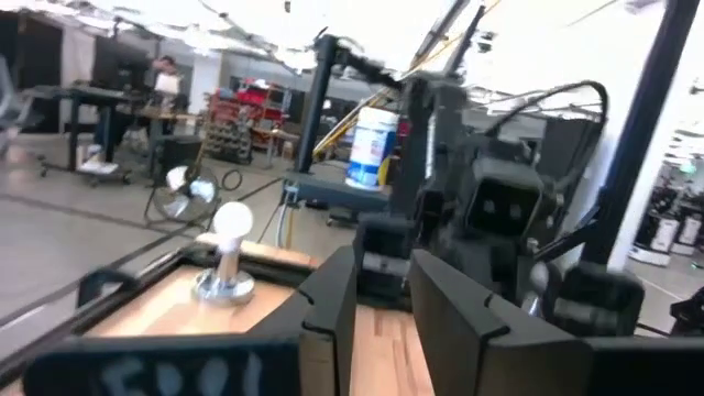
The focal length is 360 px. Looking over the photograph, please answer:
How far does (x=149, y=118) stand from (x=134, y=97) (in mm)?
291

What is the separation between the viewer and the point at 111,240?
245.3 centimetres

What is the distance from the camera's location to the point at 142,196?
3427 mm

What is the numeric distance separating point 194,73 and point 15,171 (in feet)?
7.254

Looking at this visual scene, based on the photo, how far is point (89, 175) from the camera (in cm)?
352.0

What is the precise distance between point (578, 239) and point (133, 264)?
7.922 feet

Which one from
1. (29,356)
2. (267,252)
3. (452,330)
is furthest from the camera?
(267,252)

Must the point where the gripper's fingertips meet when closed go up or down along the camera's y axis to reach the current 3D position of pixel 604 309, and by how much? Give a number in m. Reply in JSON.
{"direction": "down", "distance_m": 0.053}

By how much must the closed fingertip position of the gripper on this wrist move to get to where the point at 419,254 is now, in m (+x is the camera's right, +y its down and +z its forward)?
(0.008, -0.004, -0.010)

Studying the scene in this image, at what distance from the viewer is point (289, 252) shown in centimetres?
77.8

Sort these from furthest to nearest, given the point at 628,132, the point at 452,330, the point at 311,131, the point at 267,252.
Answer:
the point at 311,131
the point at 267,252
the point at 628,132
the point at 452,330

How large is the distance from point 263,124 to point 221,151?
68.0 cm

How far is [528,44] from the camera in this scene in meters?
4.156

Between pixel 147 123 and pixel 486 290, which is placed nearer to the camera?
pixel 486 290

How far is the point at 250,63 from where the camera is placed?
4845mm

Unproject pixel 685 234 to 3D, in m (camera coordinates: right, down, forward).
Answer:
(4.377, 0.445, 4.665)

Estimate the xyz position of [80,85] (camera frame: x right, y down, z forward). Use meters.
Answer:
(-2.566, -1.085, 3.295)

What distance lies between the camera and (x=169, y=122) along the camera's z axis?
157.71 inches

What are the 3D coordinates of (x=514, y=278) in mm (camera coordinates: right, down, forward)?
(96, 47, 213)

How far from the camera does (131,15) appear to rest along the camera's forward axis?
442.6 centimetres

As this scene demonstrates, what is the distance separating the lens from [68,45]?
4091mm

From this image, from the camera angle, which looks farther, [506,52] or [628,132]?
[506,52]

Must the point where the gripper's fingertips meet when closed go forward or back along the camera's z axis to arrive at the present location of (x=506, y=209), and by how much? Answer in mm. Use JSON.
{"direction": "forward", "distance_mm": 130}

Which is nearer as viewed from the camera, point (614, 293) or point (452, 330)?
point (452, 330)

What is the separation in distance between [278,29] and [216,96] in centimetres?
130.9

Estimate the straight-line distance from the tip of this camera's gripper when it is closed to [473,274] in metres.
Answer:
0.118

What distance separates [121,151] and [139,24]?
185.4cm
